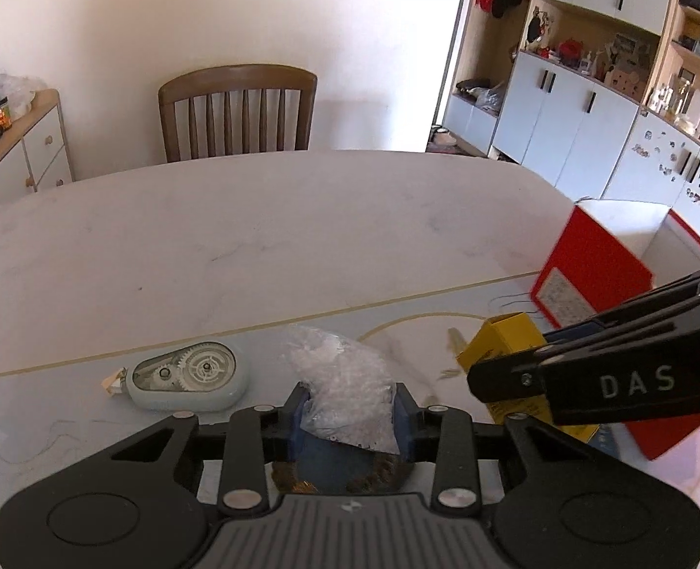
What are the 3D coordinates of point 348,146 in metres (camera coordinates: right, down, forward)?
(-0.007, -0.495, 1.249)

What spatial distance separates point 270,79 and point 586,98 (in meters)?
1.849

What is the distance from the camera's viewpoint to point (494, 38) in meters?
2.422

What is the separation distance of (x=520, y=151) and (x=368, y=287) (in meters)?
2.451

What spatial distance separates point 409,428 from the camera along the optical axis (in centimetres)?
10.4

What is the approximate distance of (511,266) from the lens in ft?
1.193

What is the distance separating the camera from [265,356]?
0.244 meters

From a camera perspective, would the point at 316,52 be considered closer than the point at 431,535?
No

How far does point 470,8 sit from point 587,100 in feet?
4.317

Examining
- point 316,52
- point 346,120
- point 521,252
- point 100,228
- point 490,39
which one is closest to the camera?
point 100,228

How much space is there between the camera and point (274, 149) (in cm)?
107.4

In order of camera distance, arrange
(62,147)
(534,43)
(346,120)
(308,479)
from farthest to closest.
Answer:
(534,43) > (346,120) > (62,147) > (308,479)

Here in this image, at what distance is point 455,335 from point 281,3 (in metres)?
1.043

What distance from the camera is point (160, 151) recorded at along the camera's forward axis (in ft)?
3.203

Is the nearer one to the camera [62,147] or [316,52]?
[62,147]

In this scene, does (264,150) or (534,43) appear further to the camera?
(534,43)

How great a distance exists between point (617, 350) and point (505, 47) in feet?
10.707

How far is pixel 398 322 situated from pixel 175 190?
0.972ft

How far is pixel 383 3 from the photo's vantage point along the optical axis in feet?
2.973

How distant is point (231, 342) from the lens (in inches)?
9.77

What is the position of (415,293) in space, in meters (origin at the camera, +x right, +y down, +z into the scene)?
(0.056, 0.008, 0.311)

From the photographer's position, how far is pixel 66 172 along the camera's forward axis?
2.623 ft

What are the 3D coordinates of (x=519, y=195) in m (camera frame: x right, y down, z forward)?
(0.256, -0.137, 0.504)
